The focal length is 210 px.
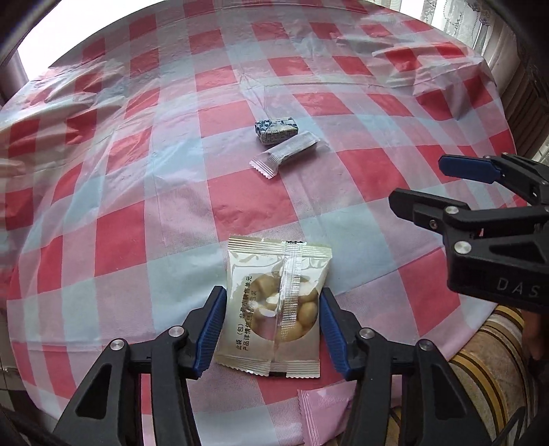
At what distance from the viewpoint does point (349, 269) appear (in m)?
0.131

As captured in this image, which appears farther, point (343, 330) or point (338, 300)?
point (338, 300)

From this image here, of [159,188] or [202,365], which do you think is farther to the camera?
[159,188]

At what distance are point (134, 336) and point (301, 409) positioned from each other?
119 millimetres

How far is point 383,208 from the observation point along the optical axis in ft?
0.489

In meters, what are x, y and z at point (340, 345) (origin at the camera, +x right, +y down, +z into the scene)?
(0.028, 0.042, 0.073)

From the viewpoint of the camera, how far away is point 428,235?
0.460 feet

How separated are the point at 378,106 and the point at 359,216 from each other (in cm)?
18.4

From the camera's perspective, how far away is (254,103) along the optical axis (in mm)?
202

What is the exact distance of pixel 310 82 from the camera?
0.734 ft

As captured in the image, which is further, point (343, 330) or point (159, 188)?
point (159, 188)

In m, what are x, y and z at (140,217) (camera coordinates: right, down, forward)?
(-0.104, -0.016, 0.146)

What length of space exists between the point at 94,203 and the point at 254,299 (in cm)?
18.2

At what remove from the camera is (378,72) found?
0.242 meters

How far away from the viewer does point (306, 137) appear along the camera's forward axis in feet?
0.529

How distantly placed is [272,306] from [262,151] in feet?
0.412

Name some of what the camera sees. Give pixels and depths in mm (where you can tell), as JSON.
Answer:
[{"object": "pink wrapper", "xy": [324, 412], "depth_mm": 91}, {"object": "small blue-and-white patterned block", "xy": [276, 129], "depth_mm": 163}, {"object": "cream snack packet", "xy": [274, 305], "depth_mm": 110}, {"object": "clear-wrapped dark bar", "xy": [286, 153]}]

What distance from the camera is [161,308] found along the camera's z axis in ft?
0.395
